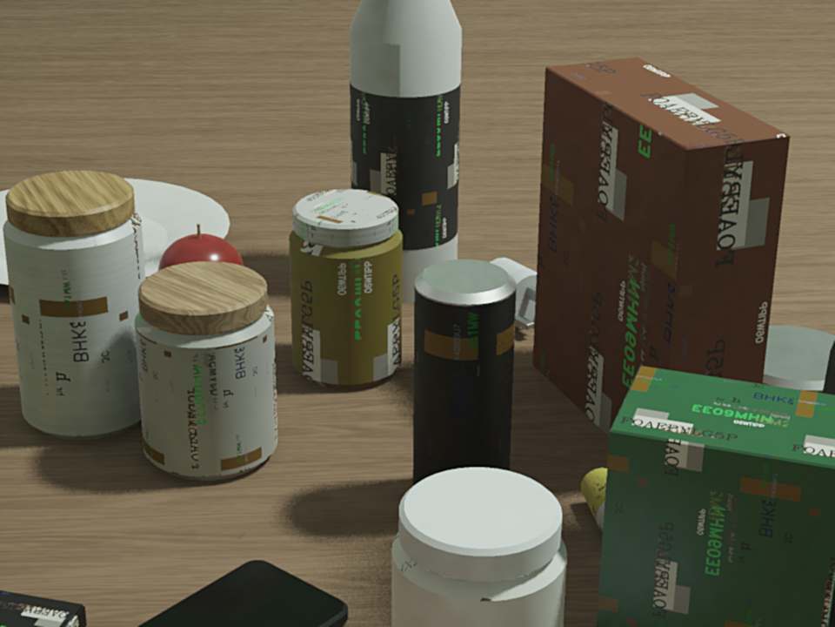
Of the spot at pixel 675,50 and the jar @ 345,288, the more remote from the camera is the spot at pixel 675,50.
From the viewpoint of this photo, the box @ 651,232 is 0.86 meters away.
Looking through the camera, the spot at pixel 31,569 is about 0.81 meters away.
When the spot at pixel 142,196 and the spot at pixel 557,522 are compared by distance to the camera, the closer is the spot at pixel 557,522.
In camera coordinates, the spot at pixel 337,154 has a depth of 1.40 meters.
